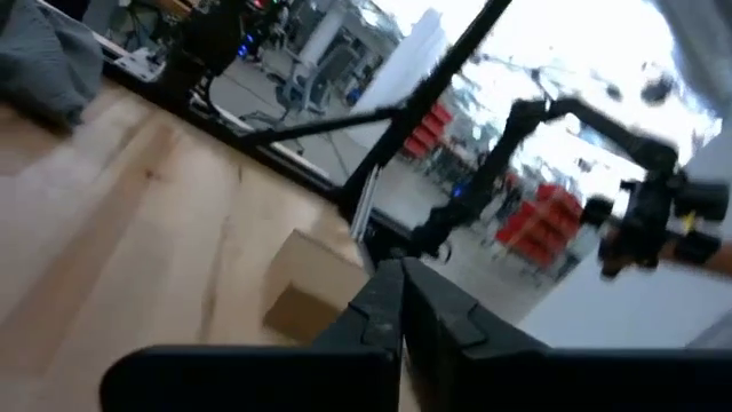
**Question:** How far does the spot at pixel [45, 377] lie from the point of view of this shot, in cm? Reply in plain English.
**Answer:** Along the camera's viewing axis, the spot at pixel [45, 377] is 19.9 centimetres out.

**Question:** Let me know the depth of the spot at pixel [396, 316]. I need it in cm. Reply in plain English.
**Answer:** In this image, the depth of the spot at pixel [396, 316] is roughly 7.0 centimetres.

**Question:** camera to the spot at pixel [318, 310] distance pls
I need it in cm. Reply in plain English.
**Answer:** From where the picture was taken, the spot at pixel [318, 310] is about 34.9 centimetres away.

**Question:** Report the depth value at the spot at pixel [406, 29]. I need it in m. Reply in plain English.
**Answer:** In camera coordinates, the spot at pixel [406, 29] has a depth of 3.562 metres.

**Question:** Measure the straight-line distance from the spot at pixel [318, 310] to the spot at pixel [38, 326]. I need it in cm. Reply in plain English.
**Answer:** The distance from the spot at pixel [318, 310] to the spot at pixel [38, 326] is 20.0 centimetres.

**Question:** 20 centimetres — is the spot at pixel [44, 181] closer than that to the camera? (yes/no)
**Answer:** No.

